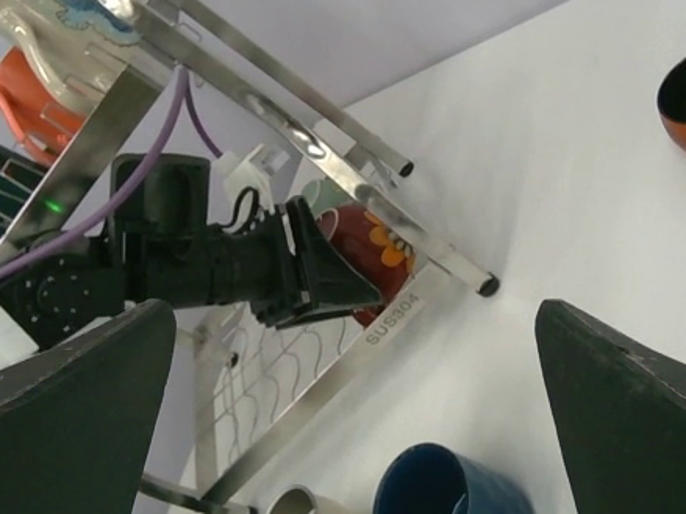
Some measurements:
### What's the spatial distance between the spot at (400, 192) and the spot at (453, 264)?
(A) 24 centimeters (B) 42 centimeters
A

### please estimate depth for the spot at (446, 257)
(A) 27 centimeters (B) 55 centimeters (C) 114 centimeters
B

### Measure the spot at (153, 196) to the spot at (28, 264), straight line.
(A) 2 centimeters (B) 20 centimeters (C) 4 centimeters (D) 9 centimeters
D

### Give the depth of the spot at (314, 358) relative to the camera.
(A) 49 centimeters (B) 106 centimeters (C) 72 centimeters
C

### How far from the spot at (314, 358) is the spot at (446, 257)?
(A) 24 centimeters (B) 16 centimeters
A

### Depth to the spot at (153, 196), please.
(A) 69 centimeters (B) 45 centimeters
B

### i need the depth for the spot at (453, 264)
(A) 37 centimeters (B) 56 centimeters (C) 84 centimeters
B

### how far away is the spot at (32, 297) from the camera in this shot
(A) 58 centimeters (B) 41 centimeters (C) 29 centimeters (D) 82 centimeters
B

